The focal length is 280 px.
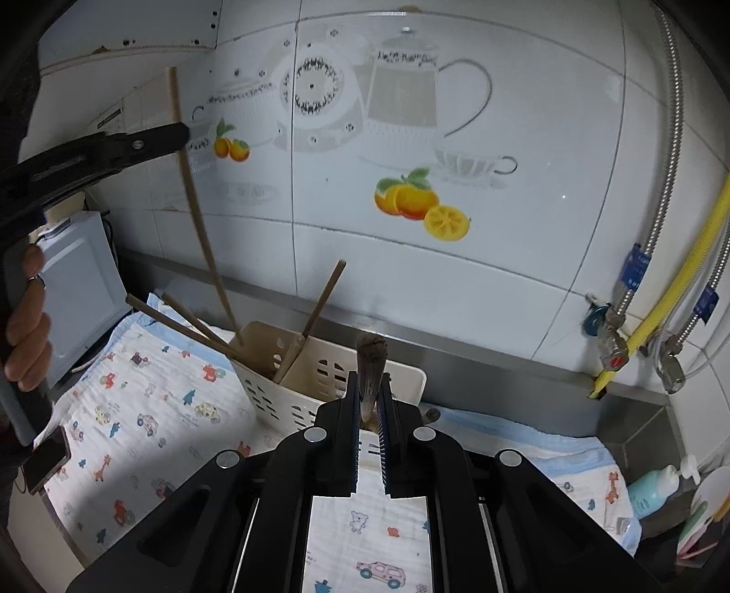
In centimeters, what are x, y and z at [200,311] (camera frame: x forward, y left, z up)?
(45.7, 30.3, -0.2)

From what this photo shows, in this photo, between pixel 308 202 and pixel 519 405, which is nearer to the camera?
pixel 308 202

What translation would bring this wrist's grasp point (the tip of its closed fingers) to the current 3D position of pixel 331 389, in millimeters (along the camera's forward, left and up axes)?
(198, 41, -58)

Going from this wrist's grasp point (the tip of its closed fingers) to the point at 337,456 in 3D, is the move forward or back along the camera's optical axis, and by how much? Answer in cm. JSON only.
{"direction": "back", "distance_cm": 6.2}

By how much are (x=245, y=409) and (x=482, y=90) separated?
472 millimetres

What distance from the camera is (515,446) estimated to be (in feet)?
1.09

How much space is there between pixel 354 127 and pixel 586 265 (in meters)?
0.28

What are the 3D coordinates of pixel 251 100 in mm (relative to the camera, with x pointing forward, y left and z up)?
(238, 131, 243)

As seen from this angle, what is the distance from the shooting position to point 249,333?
296 millimetres

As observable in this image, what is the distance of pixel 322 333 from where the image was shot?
373mm

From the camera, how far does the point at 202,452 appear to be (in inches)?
11.60

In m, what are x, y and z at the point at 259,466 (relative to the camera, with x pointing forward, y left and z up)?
(0.063, 0.028, -0.042)

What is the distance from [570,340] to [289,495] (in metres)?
0.36

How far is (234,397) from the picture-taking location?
37.2 cm

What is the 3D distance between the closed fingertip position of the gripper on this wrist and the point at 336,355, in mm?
161

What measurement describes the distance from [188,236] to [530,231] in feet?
1.62

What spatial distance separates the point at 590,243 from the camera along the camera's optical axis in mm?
214

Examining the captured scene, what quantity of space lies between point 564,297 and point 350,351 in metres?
0.24

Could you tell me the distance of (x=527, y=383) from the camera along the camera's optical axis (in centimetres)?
31.1

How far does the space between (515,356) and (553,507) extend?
1.050ft

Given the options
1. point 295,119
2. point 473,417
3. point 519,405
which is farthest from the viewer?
point 473,417

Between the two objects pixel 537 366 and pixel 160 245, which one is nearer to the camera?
pixel 537 366

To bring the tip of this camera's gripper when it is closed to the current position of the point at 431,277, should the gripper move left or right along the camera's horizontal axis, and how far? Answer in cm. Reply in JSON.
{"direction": "right", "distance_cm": 7.4}

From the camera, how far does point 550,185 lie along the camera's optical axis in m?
0.20

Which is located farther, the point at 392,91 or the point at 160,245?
the point at 160,245

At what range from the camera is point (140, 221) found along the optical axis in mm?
427

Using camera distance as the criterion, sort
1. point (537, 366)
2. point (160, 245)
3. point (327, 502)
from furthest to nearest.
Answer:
1. point (160, 245)
2. point (537, 366)
3. point (327, 502)
